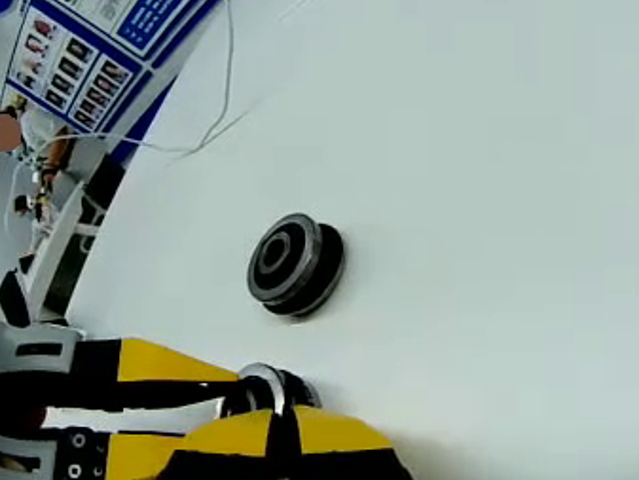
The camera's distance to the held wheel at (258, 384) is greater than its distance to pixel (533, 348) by 4cm.
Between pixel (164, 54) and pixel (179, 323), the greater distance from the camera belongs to pixel (164, 54).
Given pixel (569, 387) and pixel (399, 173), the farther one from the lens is pixel (399, 173).
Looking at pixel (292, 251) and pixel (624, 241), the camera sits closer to pixel (624, 241).
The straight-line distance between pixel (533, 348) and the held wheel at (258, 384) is 9cm.
